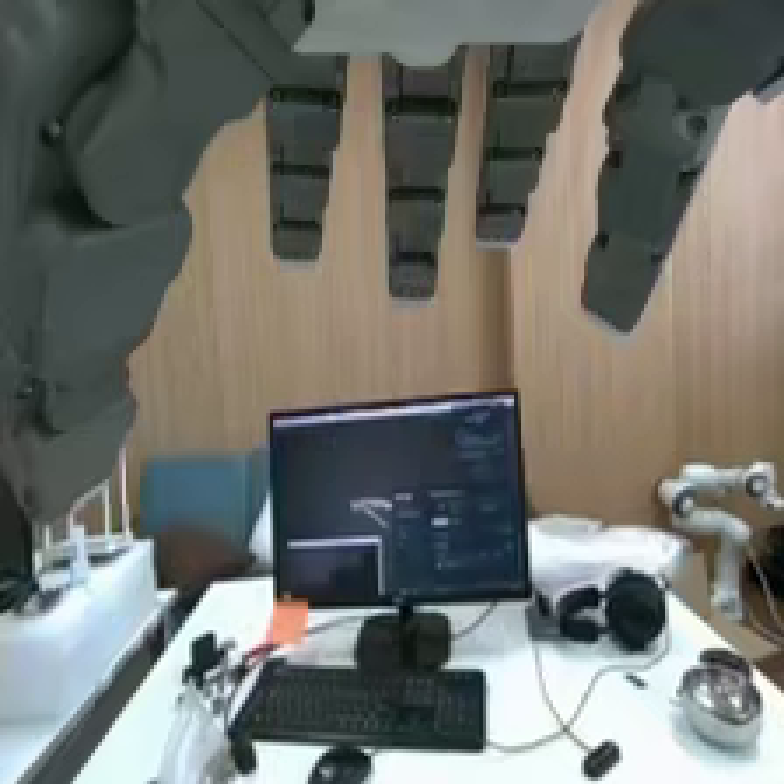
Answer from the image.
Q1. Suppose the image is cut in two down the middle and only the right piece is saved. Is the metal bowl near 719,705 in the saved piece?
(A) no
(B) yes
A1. B

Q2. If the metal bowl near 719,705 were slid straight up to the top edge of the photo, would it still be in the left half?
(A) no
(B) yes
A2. A

